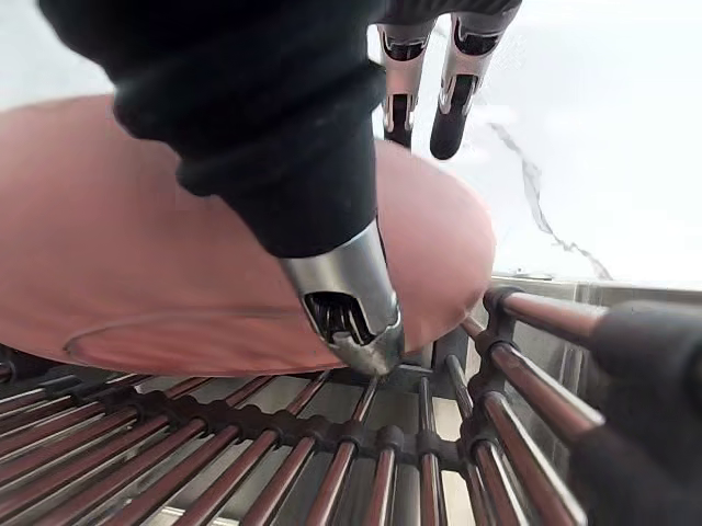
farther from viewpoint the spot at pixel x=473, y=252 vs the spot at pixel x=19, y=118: the spot at pixel x=473, y=252
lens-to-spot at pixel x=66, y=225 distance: 8.3 cm
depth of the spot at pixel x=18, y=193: 8.2 cm
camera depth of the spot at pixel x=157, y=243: 8.7 cm
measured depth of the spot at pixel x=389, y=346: 7.9 cm
